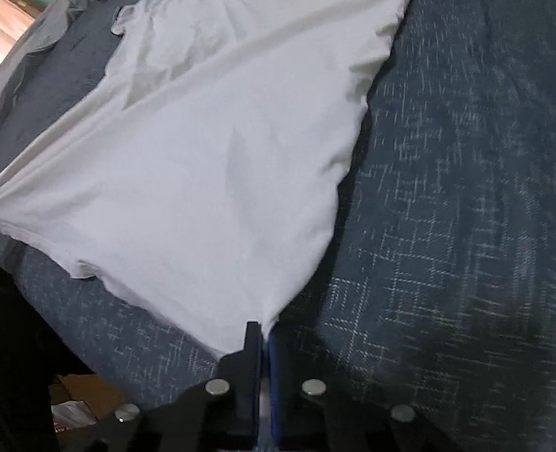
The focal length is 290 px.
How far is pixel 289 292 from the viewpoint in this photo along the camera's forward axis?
0.14 metres

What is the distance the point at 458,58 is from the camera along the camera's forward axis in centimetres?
16.3

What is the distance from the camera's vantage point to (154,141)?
22.4 cm

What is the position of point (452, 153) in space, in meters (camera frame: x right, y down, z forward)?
(0.102, -0.044, 0.142)

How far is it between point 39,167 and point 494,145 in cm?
46.5

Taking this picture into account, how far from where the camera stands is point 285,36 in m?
0.23

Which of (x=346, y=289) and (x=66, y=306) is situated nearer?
(x=346, y=289)

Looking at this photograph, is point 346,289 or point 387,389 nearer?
point 387,389

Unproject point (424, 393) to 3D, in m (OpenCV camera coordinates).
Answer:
(0.068, 0.074, 0.102)

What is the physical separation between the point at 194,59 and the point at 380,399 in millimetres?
323

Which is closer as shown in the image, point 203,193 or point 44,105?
point 203,193

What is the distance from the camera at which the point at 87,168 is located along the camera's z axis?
24.3 centimetres

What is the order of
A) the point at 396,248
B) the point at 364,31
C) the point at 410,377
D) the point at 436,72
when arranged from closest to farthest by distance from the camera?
1. the point at 410,377
2. the point at 396,248
3. the point at 436,72
4. the point at 364,31

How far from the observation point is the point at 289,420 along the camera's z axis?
0.219 feet

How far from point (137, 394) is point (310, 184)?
183 mm

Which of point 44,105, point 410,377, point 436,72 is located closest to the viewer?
point 410,377

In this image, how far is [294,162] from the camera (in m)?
0.17

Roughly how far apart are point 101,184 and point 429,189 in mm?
259

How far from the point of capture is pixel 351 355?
125 mm

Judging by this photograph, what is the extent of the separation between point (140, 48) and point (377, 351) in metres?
0.43

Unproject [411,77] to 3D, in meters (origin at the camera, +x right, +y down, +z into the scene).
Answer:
(0.098, -0.110, 0.173)

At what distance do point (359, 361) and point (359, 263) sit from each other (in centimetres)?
4.9

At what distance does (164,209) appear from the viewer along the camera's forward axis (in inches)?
7.52
